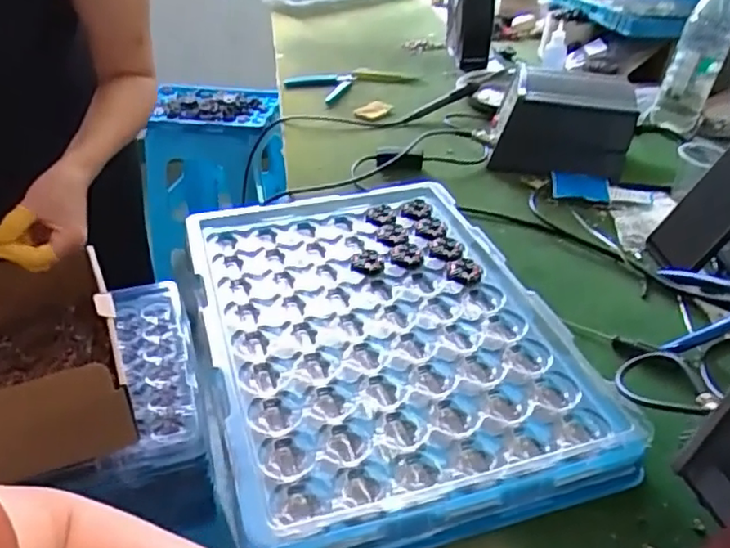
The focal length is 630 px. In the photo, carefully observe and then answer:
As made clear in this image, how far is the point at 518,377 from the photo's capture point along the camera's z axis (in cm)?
47.7

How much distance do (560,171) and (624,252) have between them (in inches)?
7.40

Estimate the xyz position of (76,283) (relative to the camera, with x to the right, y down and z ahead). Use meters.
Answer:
(-0.345, 0.011, 0.747)

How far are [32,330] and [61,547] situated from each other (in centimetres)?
50.0

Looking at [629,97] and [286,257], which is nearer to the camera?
[286,257]

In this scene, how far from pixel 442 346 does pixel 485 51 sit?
0.826 metres

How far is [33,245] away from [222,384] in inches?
11.32

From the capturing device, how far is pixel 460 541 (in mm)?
391

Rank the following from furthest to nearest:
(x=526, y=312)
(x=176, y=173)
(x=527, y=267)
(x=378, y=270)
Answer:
(x=176, y=173), (x=527, y=267), (x=378, y=270), (x=526, y=312)

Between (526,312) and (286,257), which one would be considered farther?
(286,257)

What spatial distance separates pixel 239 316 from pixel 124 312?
359mm

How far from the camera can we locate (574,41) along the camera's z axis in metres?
1.181

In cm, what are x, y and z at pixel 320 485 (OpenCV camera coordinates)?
(-2.8, 13.4, 39.2)

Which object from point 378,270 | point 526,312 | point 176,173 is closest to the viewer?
point 526,312

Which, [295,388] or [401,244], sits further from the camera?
[401,244]

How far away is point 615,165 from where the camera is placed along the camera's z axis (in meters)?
0.797

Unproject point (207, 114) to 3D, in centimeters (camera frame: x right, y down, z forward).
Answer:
(-42.4, -42.9, 169.4)

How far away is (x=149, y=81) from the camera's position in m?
0.765

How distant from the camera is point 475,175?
821 mm

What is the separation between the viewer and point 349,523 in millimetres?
366

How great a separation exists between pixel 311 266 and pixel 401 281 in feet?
0.281

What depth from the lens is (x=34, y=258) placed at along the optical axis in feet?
1.952

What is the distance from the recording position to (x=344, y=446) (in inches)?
16.54
